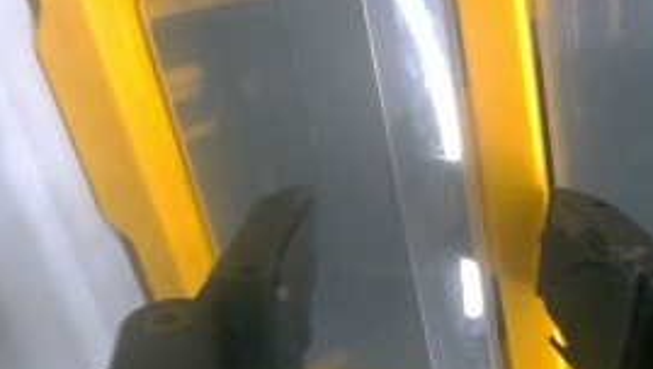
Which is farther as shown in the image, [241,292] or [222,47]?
[222,47]

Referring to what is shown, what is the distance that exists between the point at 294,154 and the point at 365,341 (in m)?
0.056

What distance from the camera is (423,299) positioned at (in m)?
0.113

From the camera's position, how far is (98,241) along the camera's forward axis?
0.518 feet

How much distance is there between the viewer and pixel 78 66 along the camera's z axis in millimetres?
138

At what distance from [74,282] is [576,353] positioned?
13.0cm

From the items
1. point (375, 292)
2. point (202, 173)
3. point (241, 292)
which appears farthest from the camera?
point (202, 173)

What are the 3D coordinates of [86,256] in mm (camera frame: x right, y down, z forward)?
(-67, 20, 154)

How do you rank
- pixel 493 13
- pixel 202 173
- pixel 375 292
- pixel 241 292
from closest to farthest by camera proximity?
1. pixel 241 292
2. pixel 493 13
3. pixel 375 292
4. pixel 202 173

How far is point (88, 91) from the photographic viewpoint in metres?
0.139

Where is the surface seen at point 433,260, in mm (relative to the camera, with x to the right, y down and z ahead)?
(23, 16, 110)

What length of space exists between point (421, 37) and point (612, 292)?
0.182ft

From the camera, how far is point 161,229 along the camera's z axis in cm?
14.6

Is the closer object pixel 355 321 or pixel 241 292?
pixel 241 292

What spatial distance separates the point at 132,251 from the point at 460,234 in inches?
4.11

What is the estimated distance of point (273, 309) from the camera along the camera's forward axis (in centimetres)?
7.2

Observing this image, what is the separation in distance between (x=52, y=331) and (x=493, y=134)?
0.406ft

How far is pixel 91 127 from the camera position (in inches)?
5.65

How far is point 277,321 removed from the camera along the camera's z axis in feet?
0.242

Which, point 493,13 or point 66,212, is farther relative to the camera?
point 66,212

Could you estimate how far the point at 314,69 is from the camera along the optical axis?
119 mm

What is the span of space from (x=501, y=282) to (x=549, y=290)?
0.022 meters

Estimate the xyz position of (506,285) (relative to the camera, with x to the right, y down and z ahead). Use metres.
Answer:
(0.038, 0.021, 0.108)
